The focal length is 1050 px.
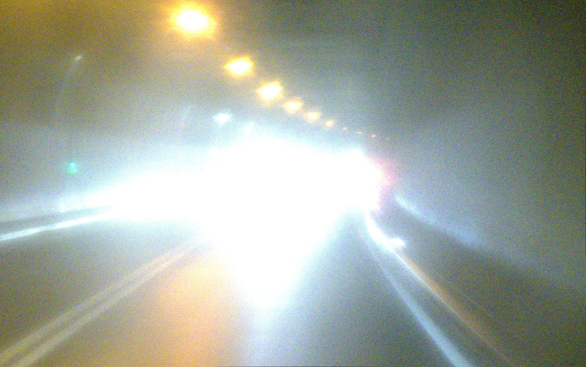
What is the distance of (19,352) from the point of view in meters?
8.53

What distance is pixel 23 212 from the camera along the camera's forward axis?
1025 inches

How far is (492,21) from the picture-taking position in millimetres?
15868

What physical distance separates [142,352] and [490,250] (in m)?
9.03

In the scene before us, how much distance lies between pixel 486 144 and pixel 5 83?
1209 cm

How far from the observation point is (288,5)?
910 inches

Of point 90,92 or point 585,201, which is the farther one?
point 90,92

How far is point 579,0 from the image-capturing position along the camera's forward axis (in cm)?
1121

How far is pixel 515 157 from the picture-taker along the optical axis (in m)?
15.4

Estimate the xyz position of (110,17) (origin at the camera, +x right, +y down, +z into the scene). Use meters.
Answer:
(-4.25, -3.77, 24.57)

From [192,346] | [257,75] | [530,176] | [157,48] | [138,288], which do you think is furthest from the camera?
[257,75]

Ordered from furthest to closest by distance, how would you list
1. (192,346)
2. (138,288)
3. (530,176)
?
1. (530,176)
2. (138,288)
3. (192,346)

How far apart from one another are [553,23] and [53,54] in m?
17.5

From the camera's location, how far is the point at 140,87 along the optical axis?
38.4 m

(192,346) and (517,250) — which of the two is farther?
(517,250)

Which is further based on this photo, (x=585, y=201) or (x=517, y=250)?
(x=517, y=250)

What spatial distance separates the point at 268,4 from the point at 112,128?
14834 mm

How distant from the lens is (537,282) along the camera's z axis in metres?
12.7

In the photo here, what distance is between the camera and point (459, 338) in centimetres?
888

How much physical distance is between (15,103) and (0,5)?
14.2 feet

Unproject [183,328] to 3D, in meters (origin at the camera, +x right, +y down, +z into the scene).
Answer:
(-1.01, 1.40, 9.91)

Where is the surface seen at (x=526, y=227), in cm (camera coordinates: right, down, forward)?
(320, 65, 1419)

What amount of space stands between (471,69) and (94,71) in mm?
15780
